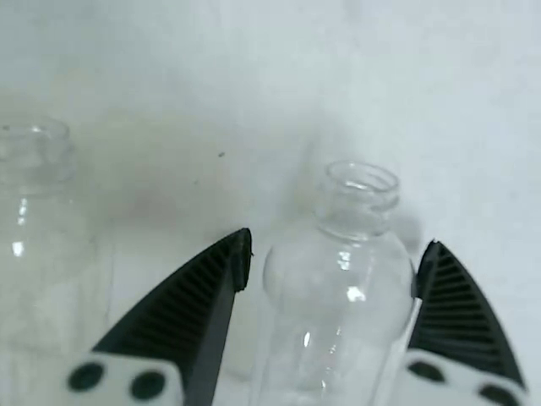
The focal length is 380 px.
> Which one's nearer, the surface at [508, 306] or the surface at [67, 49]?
the surface at [67, 49]
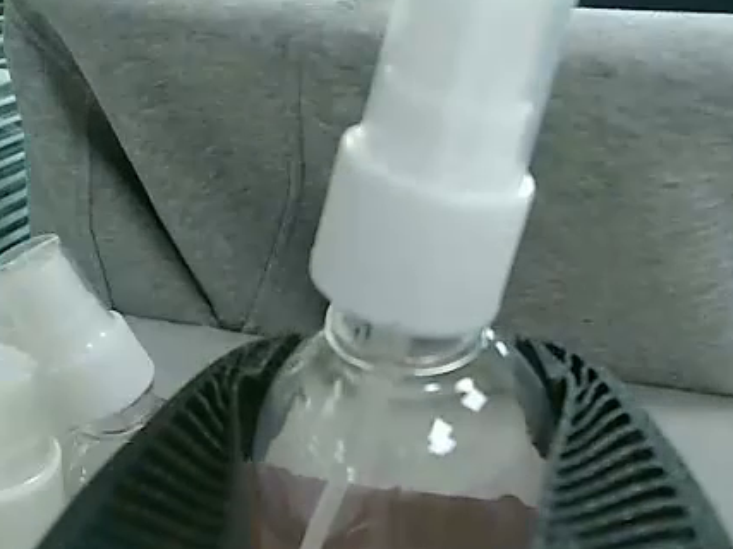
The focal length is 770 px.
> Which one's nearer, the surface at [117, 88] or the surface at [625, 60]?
the surface at [625, 60]
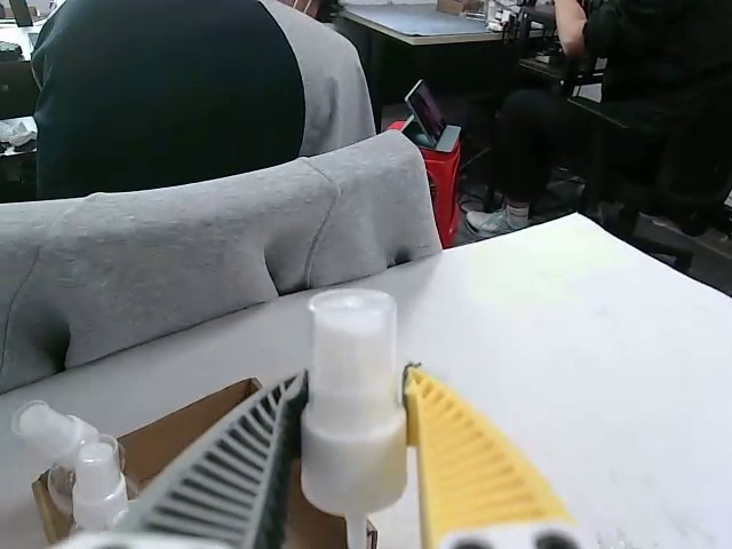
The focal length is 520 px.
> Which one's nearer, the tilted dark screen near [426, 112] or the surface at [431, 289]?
the surface at [431, 289]
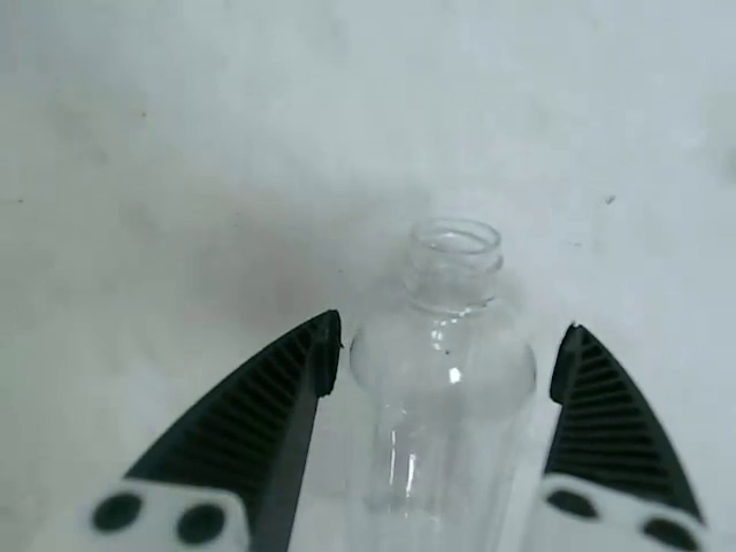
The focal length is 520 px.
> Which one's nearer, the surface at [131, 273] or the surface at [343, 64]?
the surface at [343, 64]
